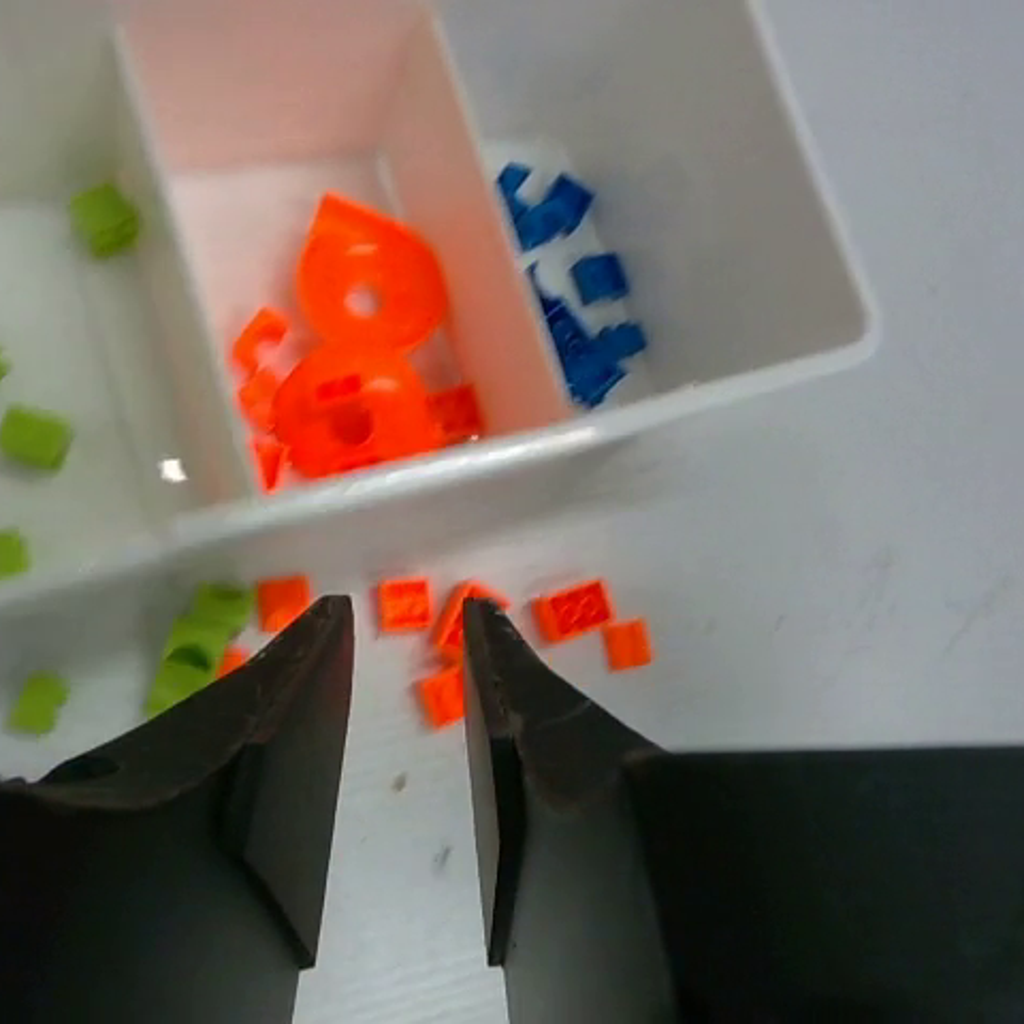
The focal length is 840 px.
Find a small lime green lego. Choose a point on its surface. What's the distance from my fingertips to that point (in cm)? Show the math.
Where the fingertips would meet: at (418, 615), depth ≈ 14.9 cm
Small lime green lego: at (107, 222), depth ≈ 24.4 cm
Forward = object depth - fingertip depth = 24.4 - 14.9 = 9.5 cm
Right of the fingertips ≈ -9.5 cm
Down from the fingertips ≈ -10.5 cm
Straight-line distance = √(forward² + right² + down²) = √(9.5² + (-9.5)² + (-10.5)²) = 17.1 cm
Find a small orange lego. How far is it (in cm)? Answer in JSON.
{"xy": [282, 598], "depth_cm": 25.7}
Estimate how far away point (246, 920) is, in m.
0.075
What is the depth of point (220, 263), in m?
0.266
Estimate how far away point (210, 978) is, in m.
0.069
